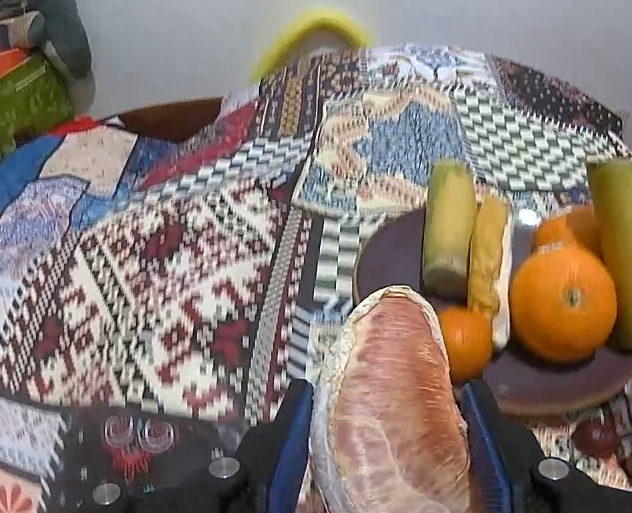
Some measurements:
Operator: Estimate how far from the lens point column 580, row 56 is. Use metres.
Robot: 1.184
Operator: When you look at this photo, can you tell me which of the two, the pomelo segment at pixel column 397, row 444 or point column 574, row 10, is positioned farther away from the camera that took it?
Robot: point column 574, row 10
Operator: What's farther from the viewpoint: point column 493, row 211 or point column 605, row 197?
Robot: point column 493, row 211
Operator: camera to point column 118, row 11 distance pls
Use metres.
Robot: 1.154
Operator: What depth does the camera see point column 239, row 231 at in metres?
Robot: 0.285
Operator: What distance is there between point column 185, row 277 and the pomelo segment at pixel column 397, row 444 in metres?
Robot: 0.191
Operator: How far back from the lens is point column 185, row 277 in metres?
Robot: 0.251
